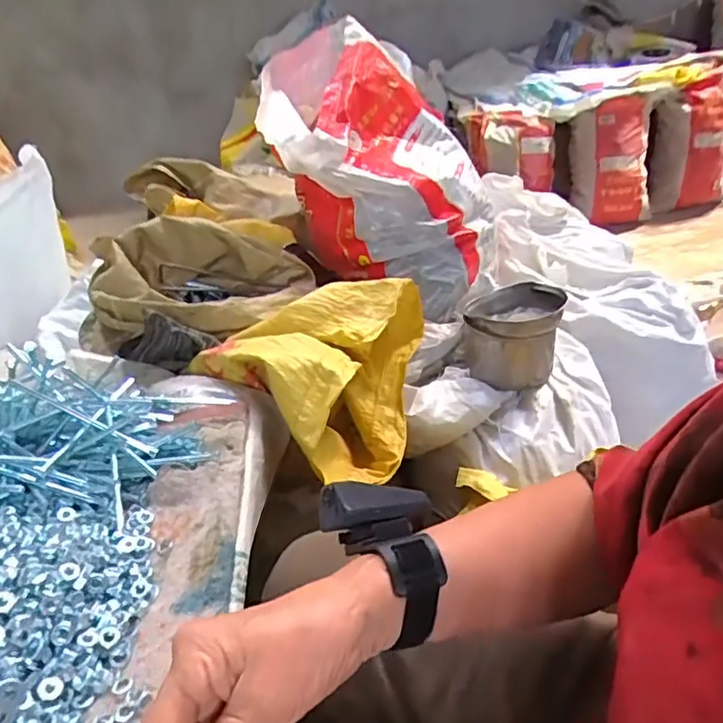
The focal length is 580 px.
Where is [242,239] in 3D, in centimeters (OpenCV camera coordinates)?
(-17.3, -17.8, 84.0)

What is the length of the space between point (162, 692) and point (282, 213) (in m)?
0.922

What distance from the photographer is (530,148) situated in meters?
2.344

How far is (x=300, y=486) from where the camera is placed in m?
0.756

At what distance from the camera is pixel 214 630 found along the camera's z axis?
0.936ft

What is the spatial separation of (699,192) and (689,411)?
2.564 meters

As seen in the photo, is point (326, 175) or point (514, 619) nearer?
point (514, 619)

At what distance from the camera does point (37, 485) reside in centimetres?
50.8

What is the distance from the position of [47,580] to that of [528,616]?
1.101ft

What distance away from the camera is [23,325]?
3.925ft

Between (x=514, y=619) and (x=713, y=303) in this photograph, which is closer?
(x=514, y=619)

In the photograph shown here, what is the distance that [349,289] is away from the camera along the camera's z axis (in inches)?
28.92

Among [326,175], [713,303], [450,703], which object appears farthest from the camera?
[713,303]

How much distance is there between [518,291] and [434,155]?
0.297 metres

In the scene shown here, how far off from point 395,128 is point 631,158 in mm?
1786

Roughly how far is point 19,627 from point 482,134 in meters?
2.462

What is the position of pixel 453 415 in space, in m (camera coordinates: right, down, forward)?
(0.125, 0.074, 0.783)

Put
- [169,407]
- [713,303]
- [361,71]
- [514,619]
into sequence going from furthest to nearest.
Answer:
[713,303] → [361,71] → [169,407] → [514,619]

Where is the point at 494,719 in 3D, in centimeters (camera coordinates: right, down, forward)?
(9.0, 24.1, 38.7)

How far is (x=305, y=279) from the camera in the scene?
86.8cm

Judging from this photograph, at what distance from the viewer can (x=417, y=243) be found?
3.034 feet

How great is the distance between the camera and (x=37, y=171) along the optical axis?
1.088 metres

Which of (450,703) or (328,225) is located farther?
(328,225)
